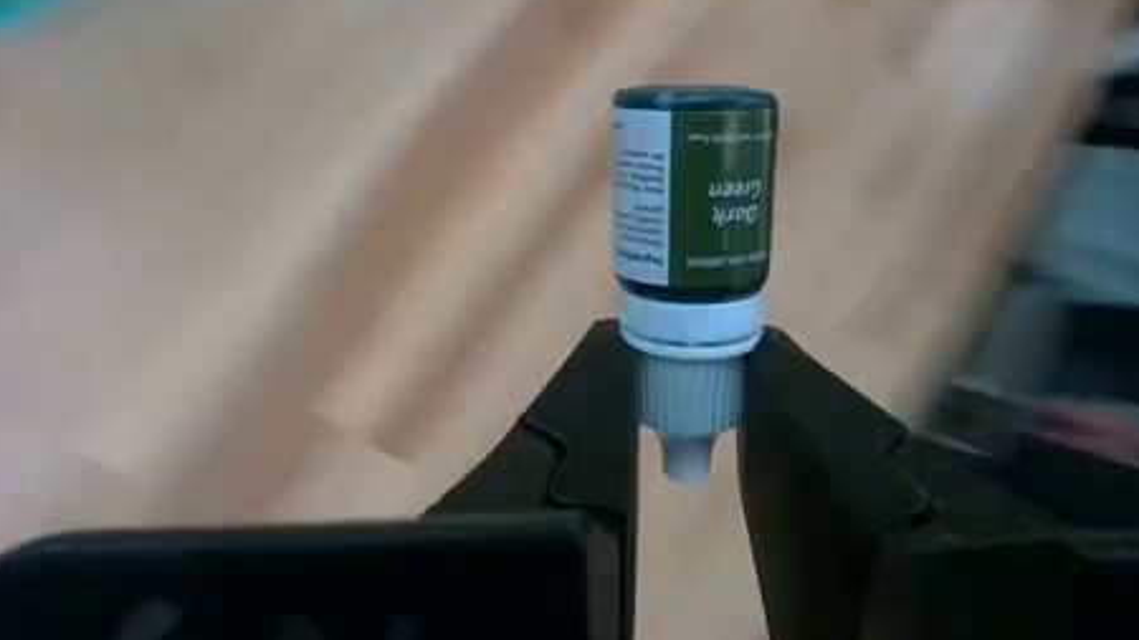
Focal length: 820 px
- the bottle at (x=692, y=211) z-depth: 8.9 cm
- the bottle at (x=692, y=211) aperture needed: 1.7 cm
